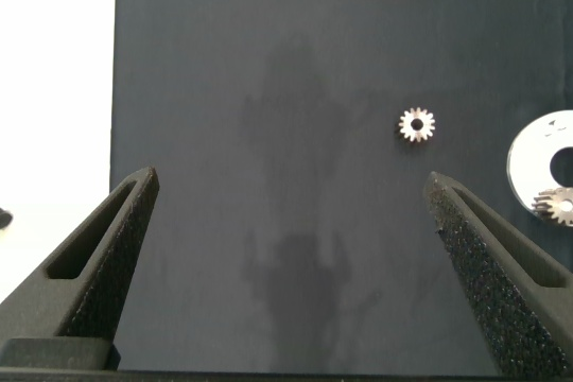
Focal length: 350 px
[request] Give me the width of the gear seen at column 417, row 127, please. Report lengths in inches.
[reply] 1.5 inches
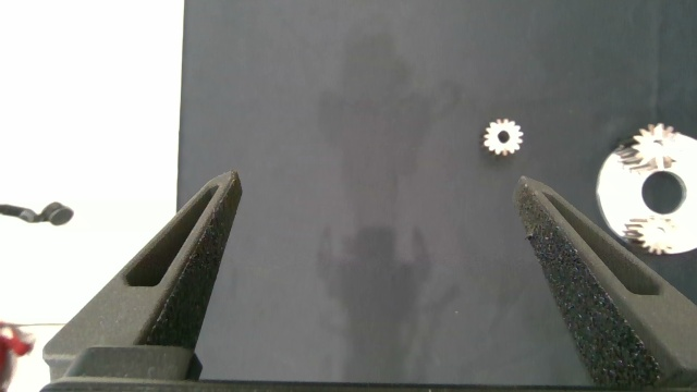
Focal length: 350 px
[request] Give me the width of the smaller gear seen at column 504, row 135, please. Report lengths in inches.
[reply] 1.5 inches
